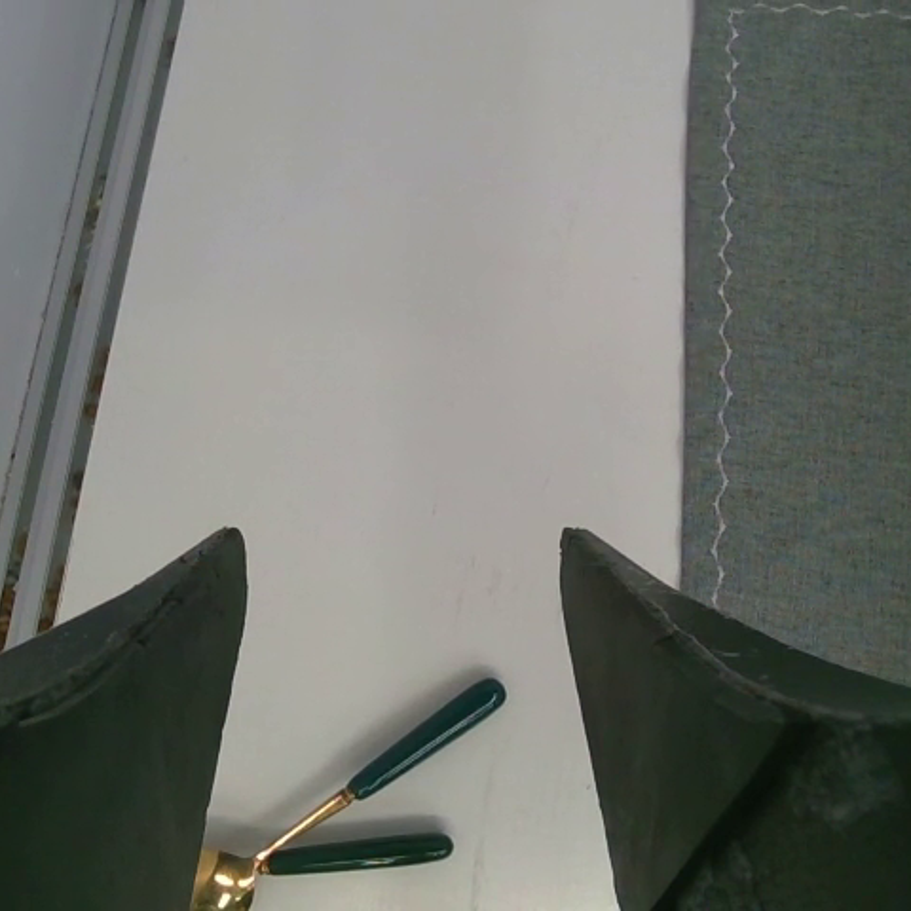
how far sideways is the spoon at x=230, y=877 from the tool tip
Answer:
3.2 inches left
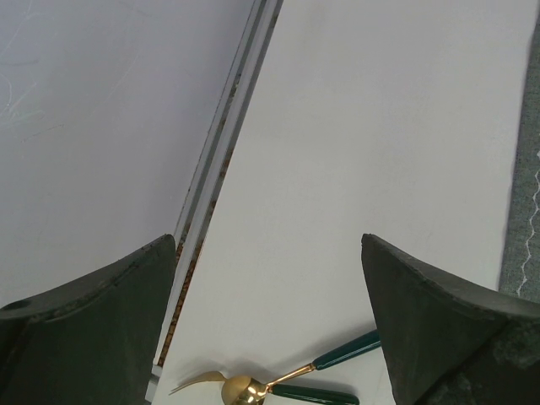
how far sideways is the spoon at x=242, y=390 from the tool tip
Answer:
1.1 inches left
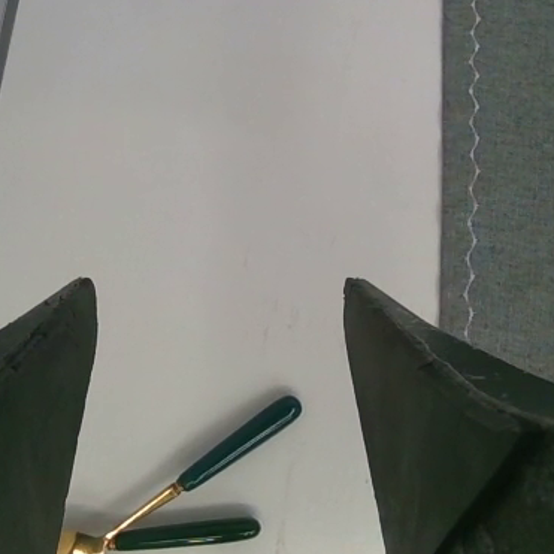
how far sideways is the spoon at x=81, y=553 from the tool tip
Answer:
3.3 inches left
